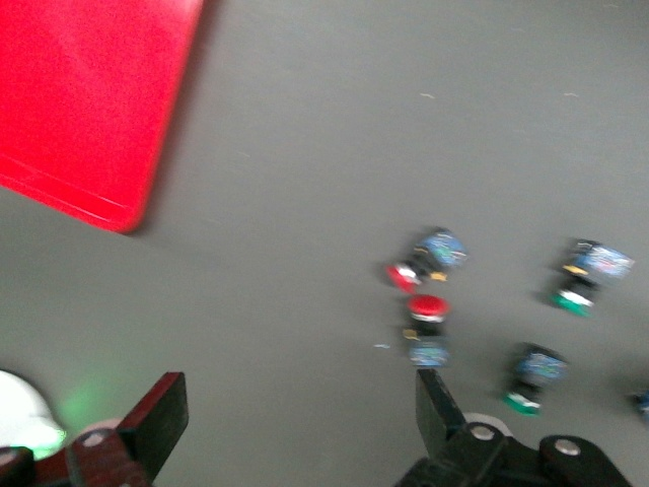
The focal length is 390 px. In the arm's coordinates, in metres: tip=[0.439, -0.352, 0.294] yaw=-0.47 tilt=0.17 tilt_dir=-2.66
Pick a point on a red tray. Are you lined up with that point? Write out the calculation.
Red tray: pixel (91, 71)
Spot straight below the gripper: (343, 243)
Gap right in the image ~ -0.277 m
Gap up in the image ~ 0.198 m
Image right, in the arm's axes = (cos(yaw), sin(yaw)) = (cos(-0.47), sin(-0.47)) = (0.892, -0.453)
Image up, in the arm's axes = (-sin(yaw), cos(yaw)) = (0.453, 0.892)
Move = gap right * image right + gap up * image up = -0.277 * (0.892, -0.453) + 0.198 * (0.453, 0.892) = (-0.157, 0.302) m
New position = tip + move = (0.439, -0.352) + (-0.157, 0.302) = (0.282, -0.050) m
Length of the move = sqrt((-0.157)**2 + 0.302**2) = 0.340 m
Lined up (within 0.02 m)? 0.340 >= 0.02, so no
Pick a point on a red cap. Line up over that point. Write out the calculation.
Red cap: pixel (424, 304)
Spot straight below the gripper: (343, 243)
Gap right in the image ~ 0.092 m
Gap up in the image ~ -0.063 m
Image right, in the arm's axes = (cos(yaw), sin(yaw)) = (cos(-0.47), sin(-0.47)) = (0.892, -0.453)
Image up, in the arm's axes = (-sin(yaw), cos(yaw)) = (0.453, 0.892)
Move = gap right * image right + gap up * image up = 0.092 * (0.892, -0.453) + (-0.063) * (0.453, 0.892) = (0.054, -0.098) m
New position = tip + move = (0.439, -0.352) + (0.054, -0.098) = (0.493, -0.450) m
Length of the move = sqrt(0.054**2 + (-0.098)**2) = 0.112 m
Already lined up (within 0.02 m)? 0.112 >= 0.02, so no
